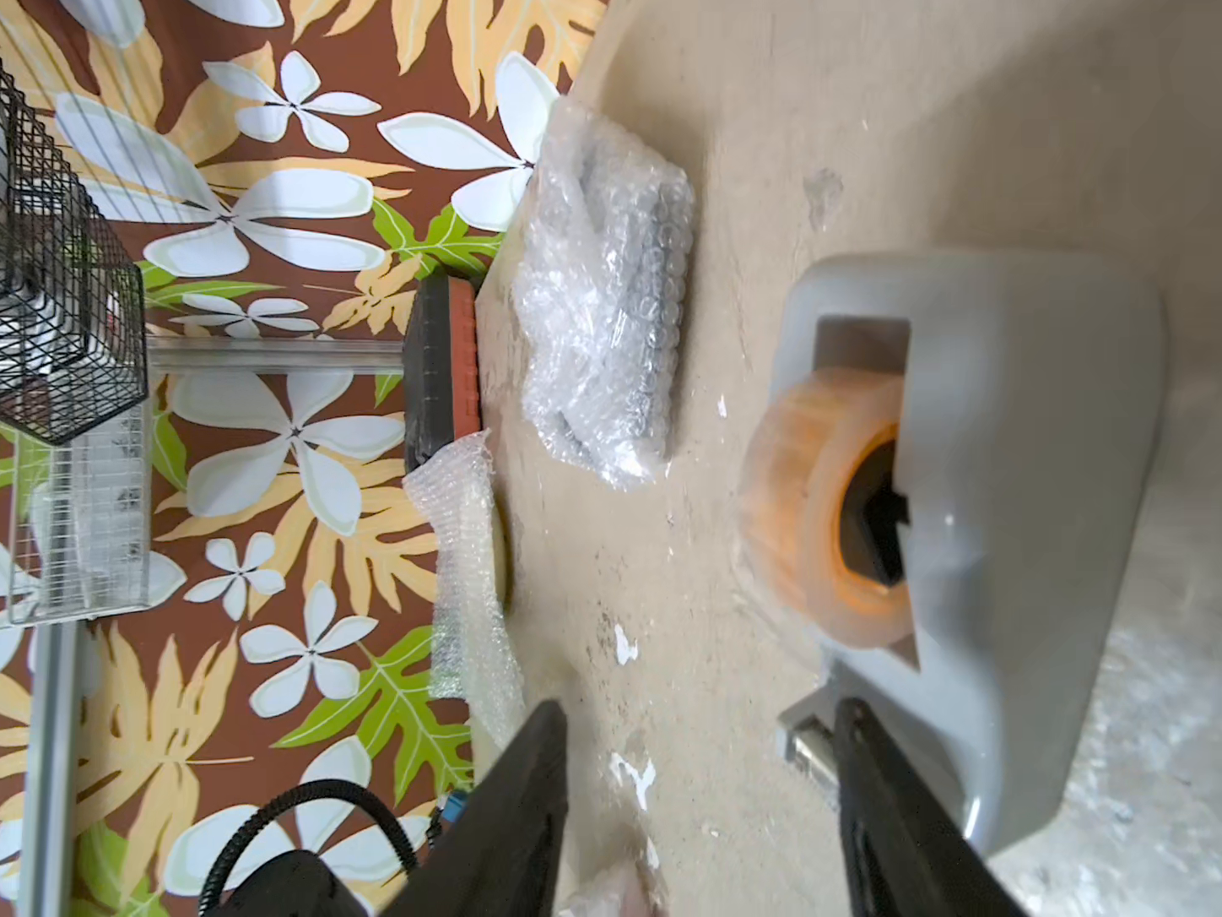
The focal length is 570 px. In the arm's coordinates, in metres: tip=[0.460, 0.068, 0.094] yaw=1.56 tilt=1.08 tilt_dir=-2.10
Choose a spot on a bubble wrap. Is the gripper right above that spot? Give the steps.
Bubble wrap: pixel (599, 285)
Where the gripper would land: (894, 665)
Offset right in the picture ~ -0.140 m
Offset up in the picture ~ 0.097 m
Picture right, in the arm's axes = (cos(yaw), sin(yaw)) = (cos(1.56), sin(1.56)) = (0.011, 1.000)
Picture up, in the arm's axes = (-sin(yaw), cos(yaw)) = (-1.000, 0.011)
Move = offset right * picture right + offset up * picture up = -0.140 * (0.011, 1.000) + 0.097 * (-1.000, 0.011) = (-0.099, -0.139) m
New position = tip + move = (0.460, 0.068) + (-0.099, -0.139) = (0.361, -0.071) m
Distance to move = sqrt((-0.099)**2 + (-0.139)**2) = 0.171 m
Lined up (within 0.02 m)? 0.171 >= 0.02, so no
